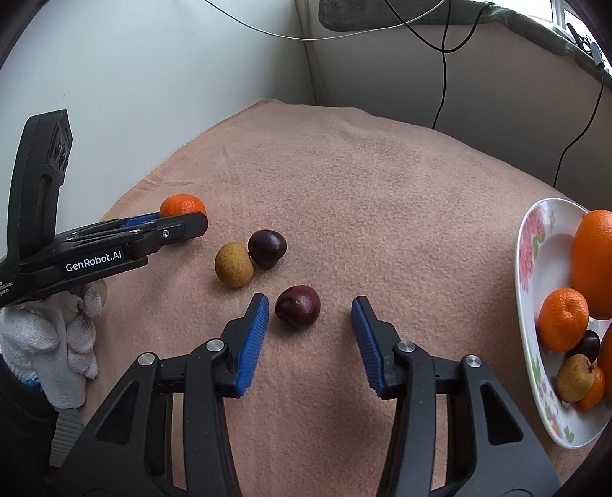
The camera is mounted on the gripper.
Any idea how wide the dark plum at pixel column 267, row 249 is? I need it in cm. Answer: About 2.4 centimeters.
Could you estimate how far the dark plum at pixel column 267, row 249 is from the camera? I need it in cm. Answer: About 14.3 centimeters.
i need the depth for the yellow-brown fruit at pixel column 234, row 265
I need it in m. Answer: About 0.135 meters.
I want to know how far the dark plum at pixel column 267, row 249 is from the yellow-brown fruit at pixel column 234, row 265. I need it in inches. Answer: About 0.9 inches.
